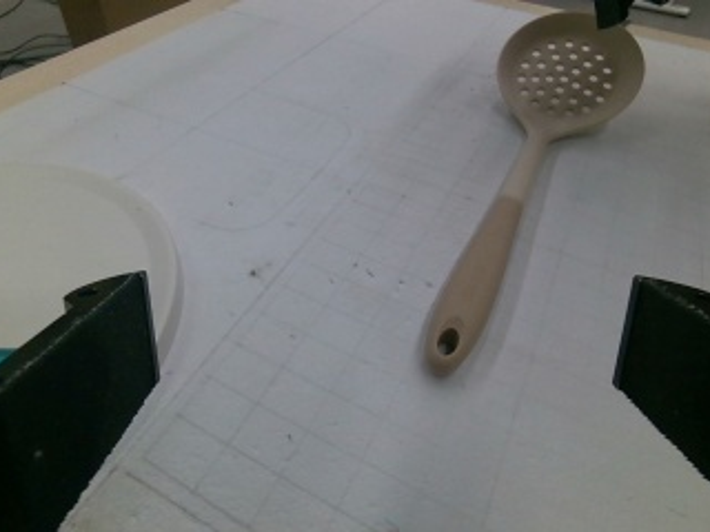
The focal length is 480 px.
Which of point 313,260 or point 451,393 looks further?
point 313,260

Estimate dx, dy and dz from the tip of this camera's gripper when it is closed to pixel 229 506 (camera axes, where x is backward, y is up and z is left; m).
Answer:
(-0.052, -0.076, 0.049)

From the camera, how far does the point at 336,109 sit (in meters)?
0.373

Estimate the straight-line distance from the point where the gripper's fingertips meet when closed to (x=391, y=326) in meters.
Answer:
0.117

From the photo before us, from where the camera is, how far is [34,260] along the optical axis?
0.227 meters

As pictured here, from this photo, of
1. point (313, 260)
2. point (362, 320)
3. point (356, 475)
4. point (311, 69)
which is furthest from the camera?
point (311, 69)

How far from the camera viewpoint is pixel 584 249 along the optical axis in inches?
11.05

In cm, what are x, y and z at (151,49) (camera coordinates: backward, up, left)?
(-42.9, 19.7, 18.5)

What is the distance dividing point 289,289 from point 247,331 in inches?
1.26

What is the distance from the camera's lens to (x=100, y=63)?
0.402 m

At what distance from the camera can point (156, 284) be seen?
0.221 m

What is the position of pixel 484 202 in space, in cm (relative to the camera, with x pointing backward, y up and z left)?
(-30.4, 3.9, -8.1)

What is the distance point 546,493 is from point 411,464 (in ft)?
0.166

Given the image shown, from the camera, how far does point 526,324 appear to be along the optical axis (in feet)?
0.777

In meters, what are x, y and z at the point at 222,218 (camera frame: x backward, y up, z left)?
(-0.273, 0.027, 0.076)

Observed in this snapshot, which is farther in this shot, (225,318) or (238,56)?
(238,56)

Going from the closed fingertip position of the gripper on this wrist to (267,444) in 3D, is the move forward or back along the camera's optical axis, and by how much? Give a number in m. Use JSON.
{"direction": "forward", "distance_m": 0.069}

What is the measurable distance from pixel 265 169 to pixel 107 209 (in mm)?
99

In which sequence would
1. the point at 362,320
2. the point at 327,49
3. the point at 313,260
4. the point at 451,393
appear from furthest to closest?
1. the point at 327,49
2. the point at 313,260
3. the point at 362,320
4. the point at 451,393

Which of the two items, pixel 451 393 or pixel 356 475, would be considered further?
pixel 451 393

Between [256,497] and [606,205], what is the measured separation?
0.272 m

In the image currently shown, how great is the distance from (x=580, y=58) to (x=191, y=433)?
1.226ft

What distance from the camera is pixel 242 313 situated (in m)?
0.226

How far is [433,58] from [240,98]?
19.6cm

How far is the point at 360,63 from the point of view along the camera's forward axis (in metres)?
0.439

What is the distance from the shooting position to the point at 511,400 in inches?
8.12

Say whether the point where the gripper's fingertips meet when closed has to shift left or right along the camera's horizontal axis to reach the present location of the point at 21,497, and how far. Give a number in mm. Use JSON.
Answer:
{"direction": "left", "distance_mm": 43}
